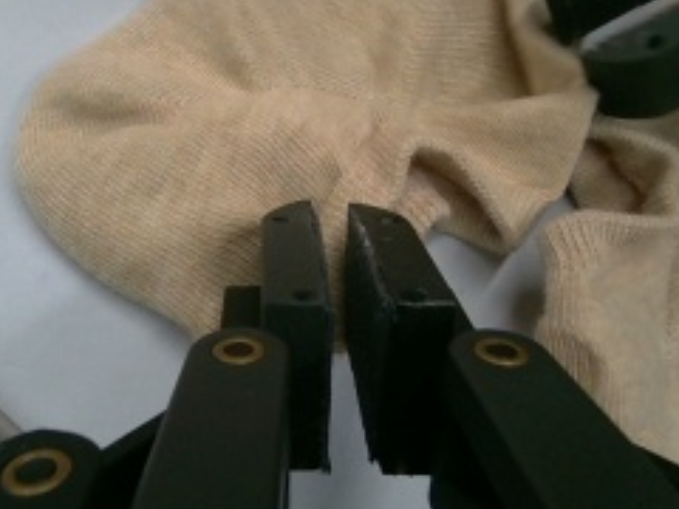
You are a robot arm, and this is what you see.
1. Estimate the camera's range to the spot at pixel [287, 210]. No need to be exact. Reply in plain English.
That's 9 centimeters.
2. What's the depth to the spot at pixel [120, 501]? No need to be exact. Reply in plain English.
6 centimeters, roughly.
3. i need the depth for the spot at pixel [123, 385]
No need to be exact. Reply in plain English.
That's 9 centimeters.
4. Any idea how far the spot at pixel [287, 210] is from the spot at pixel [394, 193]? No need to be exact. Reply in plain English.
I get 2 centimeters.
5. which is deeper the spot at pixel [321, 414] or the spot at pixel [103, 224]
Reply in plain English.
Farther: the spot at pixel [103, 224]
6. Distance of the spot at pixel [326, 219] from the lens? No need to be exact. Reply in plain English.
It's about 10 centimeters away.
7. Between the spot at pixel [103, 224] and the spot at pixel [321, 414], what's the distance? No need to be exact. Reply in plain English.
It's about 5 centimeters.
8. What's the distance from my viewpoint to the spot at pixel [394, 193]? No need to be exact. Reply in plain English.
About 11 centimeters.
